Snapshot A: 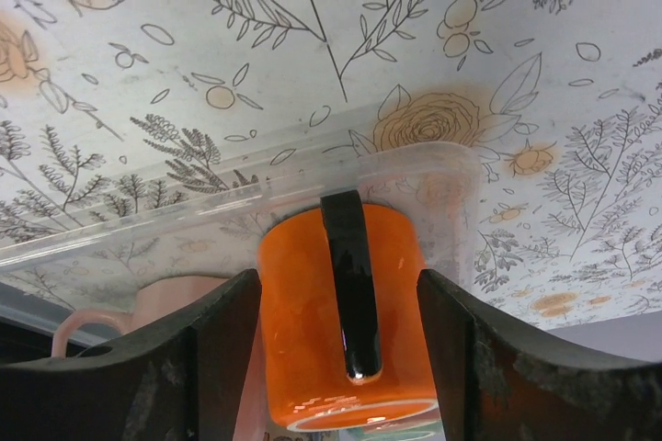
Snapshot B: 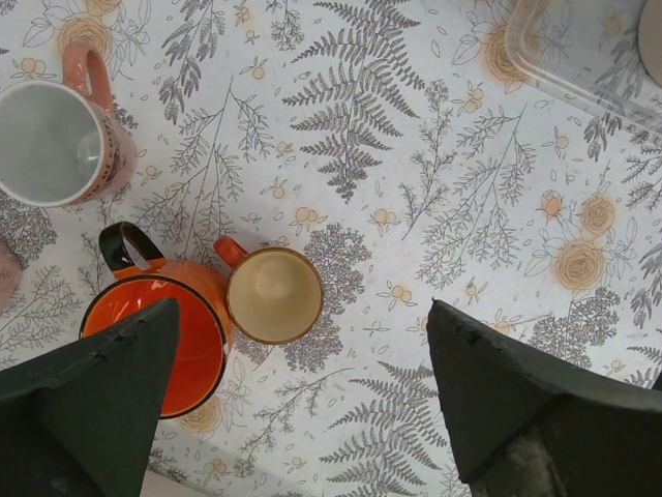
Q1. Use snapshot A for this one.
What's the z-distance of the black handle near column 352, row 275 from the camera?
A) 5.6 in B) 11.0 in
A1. A

